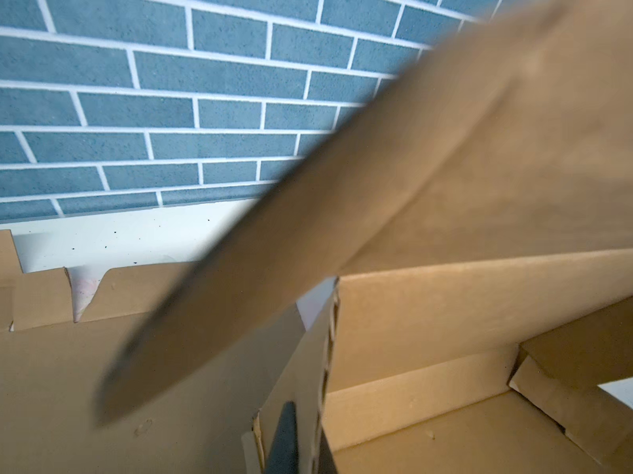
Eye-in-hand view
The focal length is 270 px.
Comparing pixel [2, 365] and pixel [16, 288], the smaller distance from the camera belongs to pixel [2, 365].
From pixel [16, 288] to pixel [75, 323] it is 6.8 centimetres.
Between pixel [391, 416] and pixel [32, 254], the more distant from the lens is pixel [32, 254].
